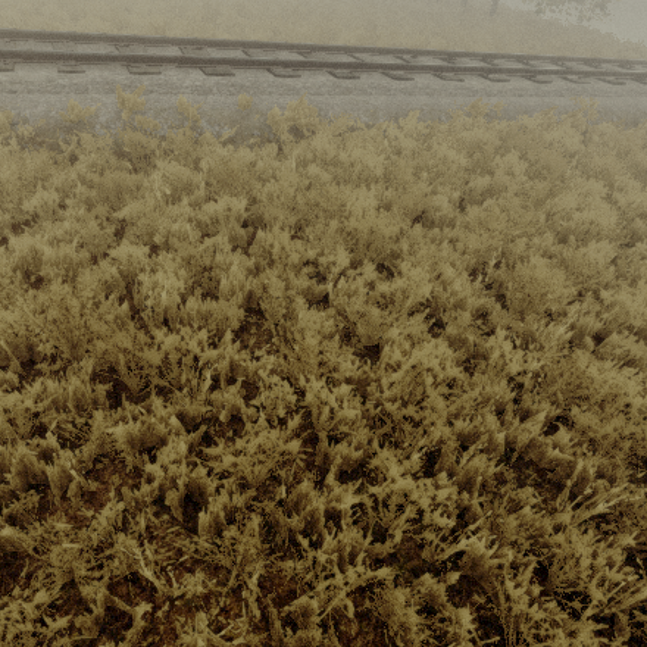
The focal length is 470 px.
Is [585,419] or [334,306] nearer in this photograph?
[585,419]

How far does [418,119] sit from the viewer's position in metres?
9.50

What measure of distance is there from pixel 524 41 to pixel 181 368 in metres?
22.2

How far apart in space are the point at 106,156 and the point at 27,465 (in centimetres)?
518

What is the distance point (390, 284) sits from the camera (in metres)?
5.26

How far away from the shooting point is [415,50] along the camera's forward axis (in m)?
12.4

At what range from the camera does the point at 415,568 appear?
10.3 feet

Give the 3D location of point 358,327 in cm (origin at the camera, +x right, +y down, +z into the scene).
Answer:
(31, 4, 462)

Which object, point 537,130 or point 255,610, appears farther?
point 537,130

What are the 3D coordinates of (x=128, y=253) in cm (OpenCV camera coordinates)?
(-207, -74, 479)

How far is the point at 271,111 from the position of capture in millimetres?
7823

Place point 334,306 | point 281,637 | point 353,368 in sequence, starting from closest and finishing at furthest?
point 281,637, point 353,368, point 334,306

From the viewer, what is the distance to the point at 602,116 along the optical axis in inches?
464

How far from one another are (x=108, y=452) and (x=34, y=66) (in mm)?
7595

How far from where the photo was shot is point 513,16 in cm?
2367

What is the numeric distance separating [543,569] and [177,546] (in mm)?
2454

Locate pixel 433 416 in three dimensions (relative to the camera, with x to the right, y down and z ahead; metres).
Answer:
(0.76, 0.66, 3.42)

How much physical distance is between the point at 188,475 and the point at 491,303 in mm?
3915

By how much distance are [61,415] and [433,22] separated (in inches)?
885

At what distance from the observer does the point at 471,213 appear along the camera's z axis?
20.5ft

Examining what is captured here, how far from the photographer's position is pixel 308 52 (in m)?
11.1

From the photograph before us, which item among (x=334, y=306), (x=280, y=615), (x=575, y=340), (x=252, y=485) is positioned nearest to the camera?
(x=280, y=615)

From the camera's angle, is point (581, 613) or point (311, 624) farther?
point (581, 613)
